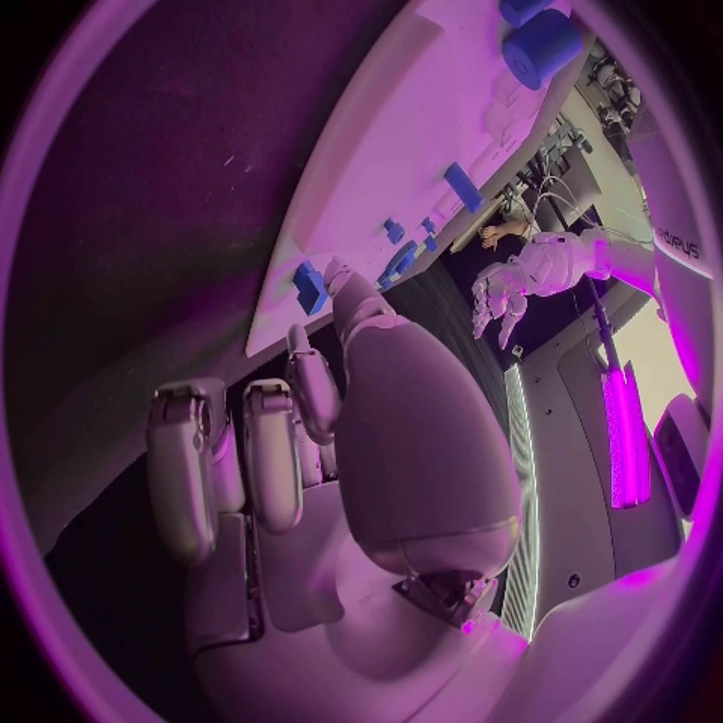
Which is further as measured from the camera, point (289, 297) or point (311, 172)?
point (289, 297)

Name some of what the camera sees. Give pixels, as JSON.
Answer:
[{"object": "task board", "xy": [439, 107]}]

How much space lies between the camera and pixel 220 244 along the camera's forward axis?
0.074 meters

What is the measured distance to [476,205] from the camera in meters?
0.126

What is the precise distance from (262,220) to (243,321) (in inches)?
2.82

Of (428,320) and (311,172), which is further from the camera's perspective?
(428,320)

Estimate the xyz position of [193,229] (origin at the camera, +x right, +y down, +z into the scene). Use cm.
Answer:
(-6.3, -4.1, 5.7)

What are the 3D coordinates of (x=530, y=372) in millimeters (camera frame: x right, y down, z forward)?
(2243, 113, 2034)

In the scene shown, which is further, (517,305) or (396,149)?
(517,305)

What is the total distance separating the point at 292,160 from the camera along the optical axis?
0.069 meters

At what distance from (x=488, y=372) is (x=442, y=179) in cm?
230.4

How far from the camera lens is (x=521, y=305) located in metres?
0.310

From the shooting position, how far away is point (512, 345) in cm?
227.2

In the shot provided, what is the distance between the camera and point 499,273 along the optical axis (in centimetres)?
32.5

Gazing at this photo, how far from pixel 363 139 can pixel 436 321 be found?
156.5 cm

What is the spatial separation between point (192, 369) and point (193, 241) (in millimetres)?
90

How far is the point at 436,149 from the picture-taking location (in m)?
0.096

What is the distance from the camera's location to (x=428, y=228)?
240mm
